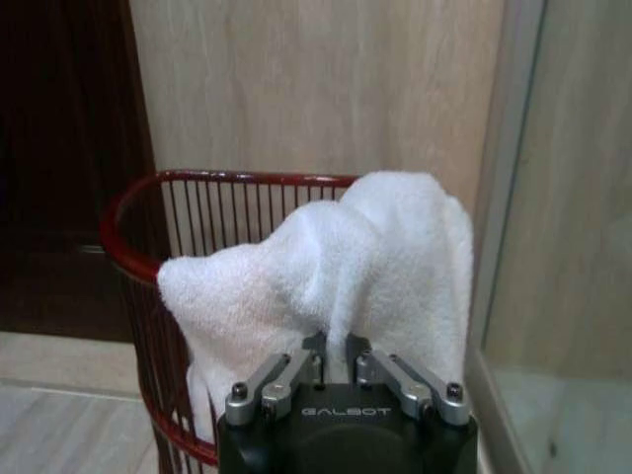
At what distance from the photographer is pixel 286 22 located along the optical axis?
0.396 meters

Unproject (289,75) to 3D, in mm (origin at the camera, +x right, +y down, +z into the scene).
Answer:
(-39, -161, 414)

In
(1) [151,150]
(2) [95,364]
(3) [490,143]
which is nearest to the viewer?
(3) [490,143]

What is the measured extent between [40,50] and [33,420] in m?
0.546

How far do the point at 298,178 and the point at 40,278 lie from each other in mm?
733

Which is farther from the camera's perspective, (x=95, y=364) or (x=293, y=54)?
(x=95, y=364)

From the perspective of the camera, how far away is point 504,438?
1.286ft

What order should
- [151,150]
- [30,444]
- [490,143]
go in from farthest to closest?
[30,444]
[151,150]
[490,143]

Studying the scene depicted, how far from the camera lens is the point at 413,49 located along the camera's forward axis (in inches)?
15.08

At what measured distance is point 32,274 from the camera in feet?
2.466

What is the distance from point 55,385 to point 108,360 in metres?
0.105

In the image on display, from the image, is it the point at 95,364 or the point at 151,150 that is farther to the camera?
the point at 95,364

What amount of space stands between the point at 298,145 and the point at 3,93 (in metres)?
0.612

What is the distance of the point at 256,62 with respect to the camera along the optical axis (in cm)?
41.6

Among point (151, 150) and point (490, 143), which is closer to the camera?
point (490, 143)

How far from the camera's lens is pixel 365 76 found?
0.399 m

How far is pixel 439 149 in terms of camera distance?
41.0 centimetres

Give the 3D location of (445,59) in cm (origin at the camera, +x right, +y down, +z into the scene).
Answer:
(15.0, -16.2, 38.1)

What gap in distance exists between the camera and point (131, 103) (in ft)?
1.476

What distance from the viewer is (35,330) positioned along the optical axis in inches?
31.60

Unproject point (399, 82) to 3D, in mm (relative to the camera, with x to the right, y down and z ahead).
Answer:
(98, -147, 396)

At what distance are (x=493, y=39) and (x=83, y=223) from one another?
78.7 cm

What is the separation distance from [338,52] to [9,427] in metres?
0.832
